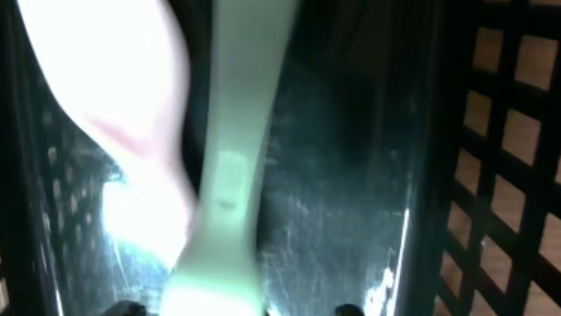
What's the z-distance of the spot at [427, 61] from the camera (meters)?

Depth: 0.114 meters.

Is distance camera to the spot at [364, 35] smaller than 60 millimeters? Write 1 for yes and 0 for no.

0

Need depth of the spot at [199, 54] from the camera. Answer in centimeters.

Looks like 11.4 centimeters.

